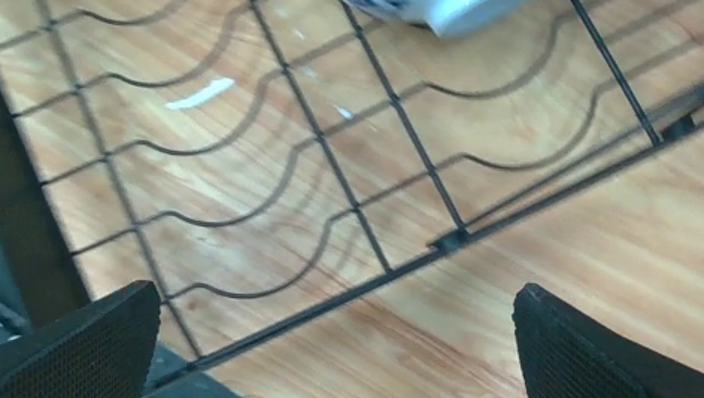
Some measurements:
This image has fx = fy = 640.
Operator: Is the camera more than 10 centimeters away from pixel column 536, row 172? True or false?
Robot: True.
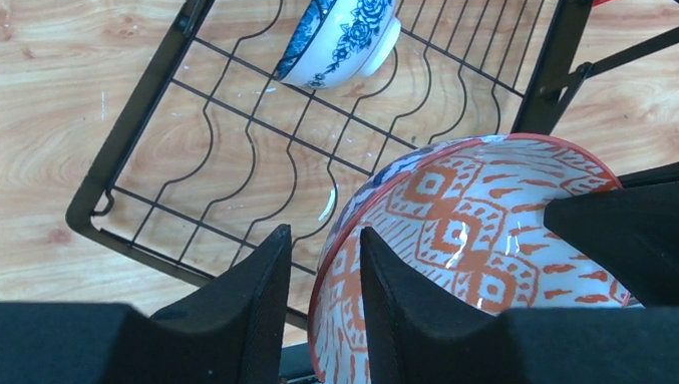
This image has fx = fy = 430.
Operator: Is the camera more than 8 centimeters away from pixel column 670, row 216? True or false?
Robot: True.
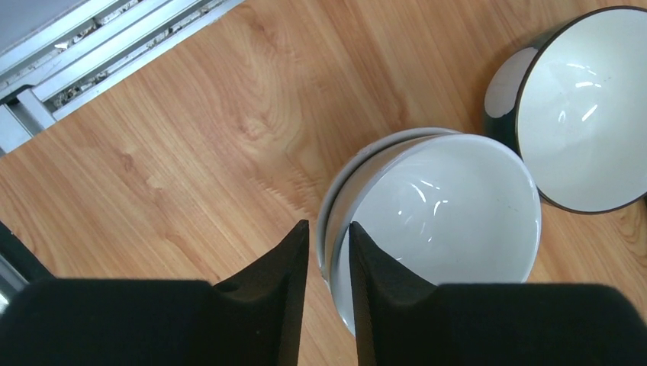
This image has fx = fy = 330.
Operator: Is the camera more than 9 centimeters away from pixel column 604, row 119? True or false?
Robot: True.
